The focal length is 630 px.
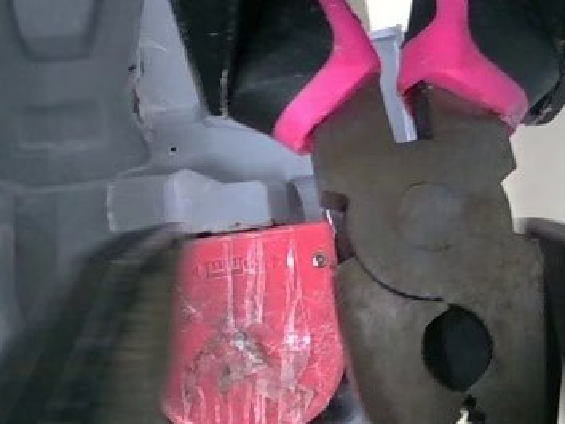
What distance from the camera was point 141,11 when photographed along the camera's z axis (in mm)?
198

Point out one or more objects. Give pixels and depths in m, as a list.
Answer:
- red tape measure [251,330]: 0.182 m
- tool case [23,61]: 0.192 m

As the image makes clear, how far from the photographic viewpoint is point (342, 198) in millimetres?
85

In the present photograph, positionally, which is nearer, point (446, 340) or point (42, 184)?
point (446, 340)

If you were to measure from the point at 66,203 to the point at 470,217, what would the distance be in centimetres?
14.0

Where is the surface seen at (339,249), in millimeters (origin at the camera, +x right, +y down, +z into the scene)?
(8, 5, 87)

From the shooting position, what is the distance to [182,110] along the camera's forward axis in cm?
19.6

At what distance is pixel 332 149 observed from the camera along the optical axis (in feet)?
0.278

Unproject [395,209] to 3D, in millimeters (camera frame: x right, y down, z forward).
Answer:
(15, 0, 83)

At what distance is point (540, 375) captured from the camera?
0.077 m

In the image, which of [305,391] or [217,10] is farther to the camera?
[305,391]

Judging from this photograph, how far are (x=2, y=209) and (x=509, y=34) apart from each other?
0.492 feet

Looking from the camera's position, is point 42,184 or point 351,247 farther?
point 42,184

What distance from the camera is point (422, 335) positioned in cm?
8.0

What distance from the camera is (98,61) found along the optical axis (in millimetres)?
196

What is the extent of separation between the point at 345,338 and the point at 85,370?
3.4cm

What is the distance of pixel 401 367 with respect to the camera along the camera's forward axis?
0.258 ft

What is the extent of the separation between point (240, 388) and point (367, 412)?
105 mm
